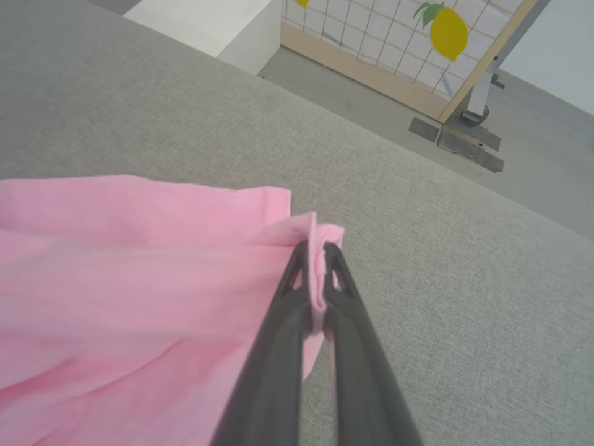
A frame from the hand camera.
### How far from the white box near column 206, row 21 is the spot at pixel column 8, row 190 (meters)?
about 0.555m

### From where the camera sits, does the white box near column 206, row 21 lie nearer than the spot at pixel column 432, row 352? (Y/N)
N

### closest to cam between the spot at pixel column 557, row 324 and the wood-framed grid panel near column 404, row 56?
the spot at pixel column 557, row 324

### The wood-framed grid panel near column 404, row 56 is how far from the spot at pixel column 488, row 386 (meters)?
about 0.665m

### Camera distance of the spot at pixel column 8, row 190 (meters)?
about 0.203m

